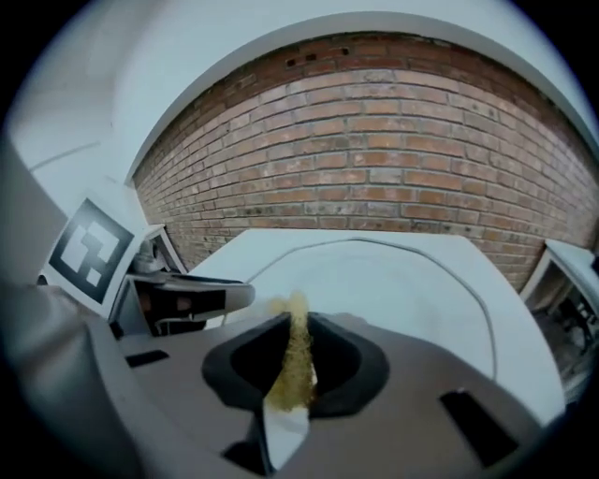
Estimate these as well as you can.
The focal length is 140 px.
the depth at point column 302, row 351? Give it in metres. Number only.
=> 0.094
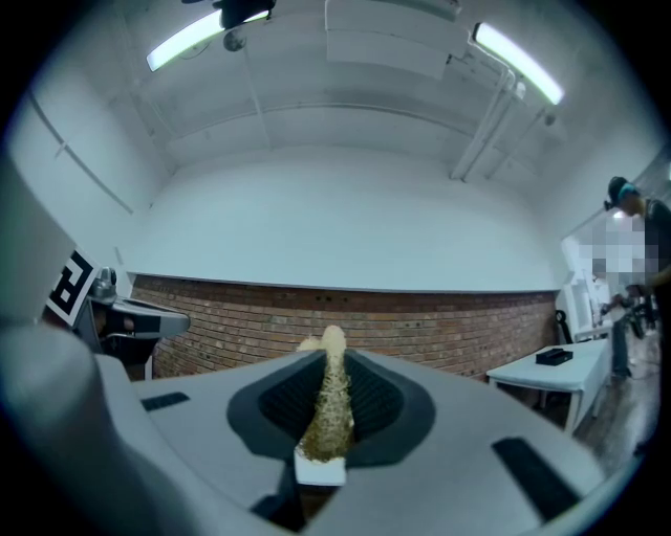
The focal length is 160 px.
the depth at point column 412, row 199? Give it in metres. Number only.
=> 1.289
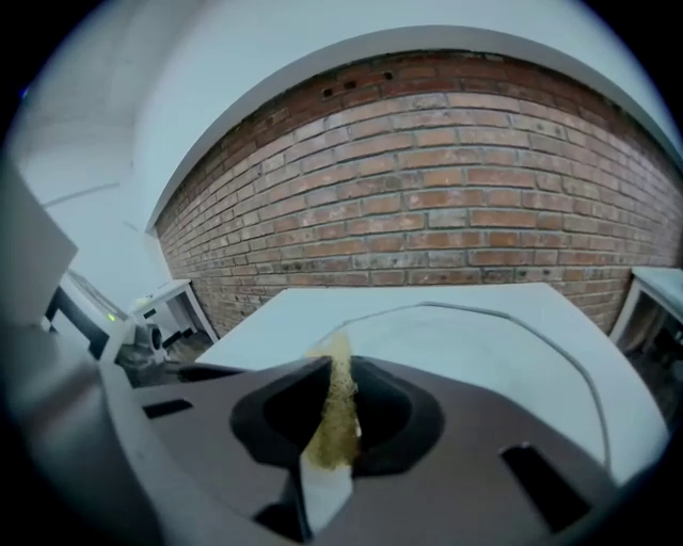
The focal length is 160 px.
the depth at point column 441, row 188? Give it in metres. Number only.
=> 0.369
